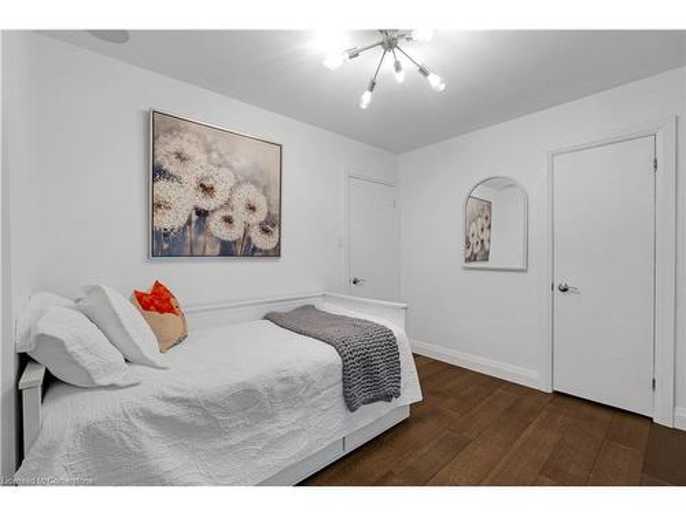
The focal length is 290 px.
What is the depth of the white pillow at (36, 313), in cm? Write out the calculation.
Opposite edges: (69, 299), (17, 352)
True size ≈ 28.2 cm
Apparent size = √((69 − 17)² + (352 − 299)²) = 74 px
Distance from the camera = focal length × true size ÷ apparent size = 290 × 28.2 ÷ 74 = 110.5 cm
